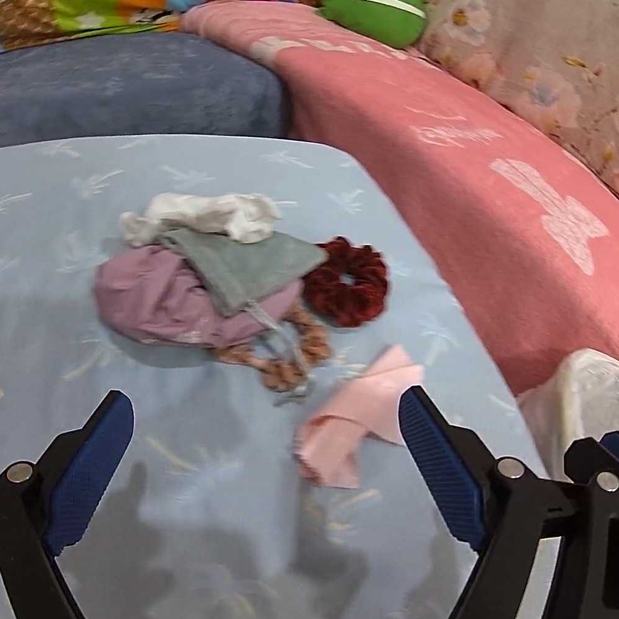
Operator: If you swept your eyes up from the bottom edge of the picture, which of the pink rag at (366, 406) or the dark red scrunchie would you come to first?
Robot: the pink rag
Operator: After releasing the pink rag, which way in the camera image should the wrist move to get to the grey pouch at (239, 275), left or right?
Robot: left
Operator: If you extend the line from the grey pouch through the pink rag beyond the pink rag, does it keep heading right or left horizontally?
Robot: right
